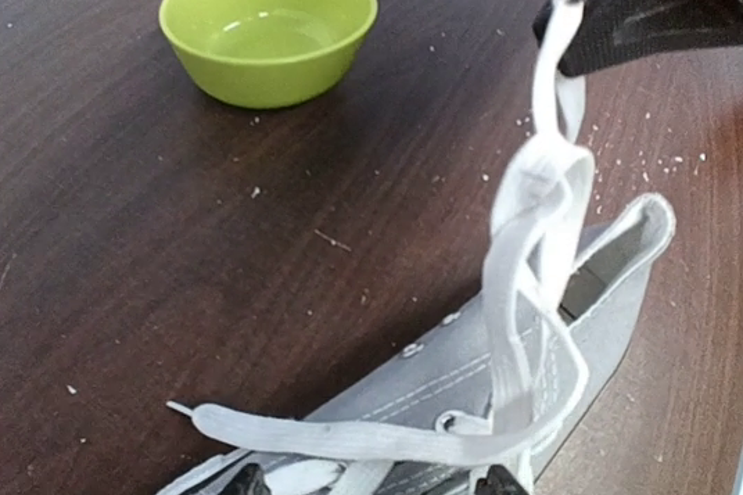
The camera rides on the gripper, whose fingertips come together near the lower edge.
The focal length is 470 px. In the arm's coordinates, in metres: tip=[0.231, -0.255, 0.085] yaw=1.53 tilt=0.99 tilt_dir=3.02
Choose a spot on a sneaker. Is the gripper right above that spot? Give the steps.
Sneaker: at (383, 426)
Spot straight below the gripper: (367, 491)
Gap right in the picture ≈ 0.002 m
Gap up in the picture ≈ 0.016 m
Picture right, in the arm's axes = (cos(yaw), sin(yaw)) = (cos(1.53), sin(1.53)) = (0.041, 0.999)
Picture up, in the arm's axes = (-sin(yaw), cos(yaw)) = (-0.999, 0.041)
Move = gap right · picture right + gap up · picture up = 0.002 · (0.041, 0.999) + 0.016 · (-0.999, 0.041) = (-0.016, 0.003) m
Goal = tip + move = (0.231, -0.255) + (-0.016, 0.003) = (0.215, -0.252) m
Length of the move = √((-0.016)² + 0.003²) = 0.016 m
Lined up (within 0.02 m)? 0.016 < 0.02, so yes
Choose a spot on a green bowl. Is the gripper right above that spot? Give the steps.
Green bowl: at (266, 28)
Spot straight below the gripper: (367, 491)
Gap right in the picture ≈ -0.060 m
Gap up in the picture ≈ 0.243 m
Picture right, in the arm's axes = (cos(yaw), sin(yaw)) = (cos(1.53), sin(1.53)) = (0.041, 0.999)
Picture up, in the arm's axes = (-sin(yaw), cos(yaw)) = (-0.999, 0.041)
Move = gap right · picture right + gap up · picture up = -0.060 · (0.041, 0.999) + 0.243 · (-0.999, 0.041) = (-0.245, -0.050) m
Goal = tip + move = (0.231, -0.255) + (-0.245, -0.050) = (-0.014, -0.305) m
Length of the move = √((-0.245)² + (-0.050)²) = 0.250 m
Lined up (within 0.02 m)? 0.250 ≥ 0.02, so no
